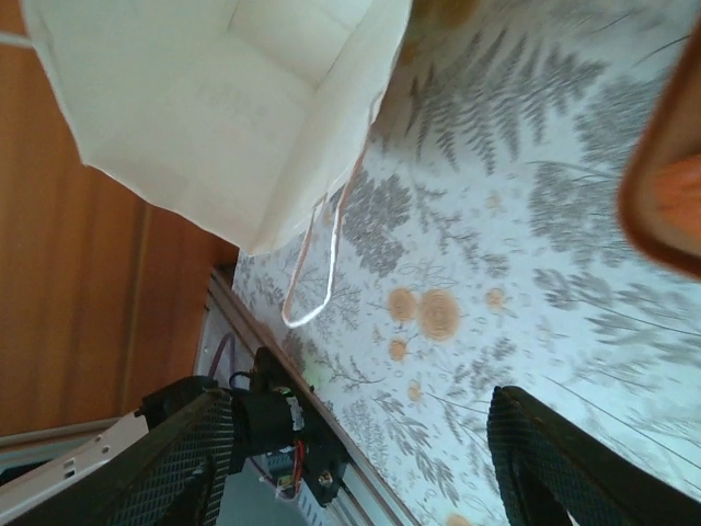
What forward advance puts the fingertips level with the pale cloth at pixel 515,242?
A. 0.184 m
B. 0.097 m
A
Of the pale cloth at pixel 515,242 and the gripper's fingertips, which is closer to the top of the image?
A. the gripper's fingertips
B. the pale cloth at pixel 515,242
B
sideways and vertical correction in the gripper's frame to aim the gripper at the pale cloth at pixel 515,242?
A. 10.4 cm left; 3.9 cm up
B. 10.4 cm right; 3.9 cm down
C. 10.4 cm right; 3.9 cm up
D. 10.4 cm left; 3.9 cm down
B
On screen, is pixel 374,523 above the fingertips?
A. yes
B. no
B
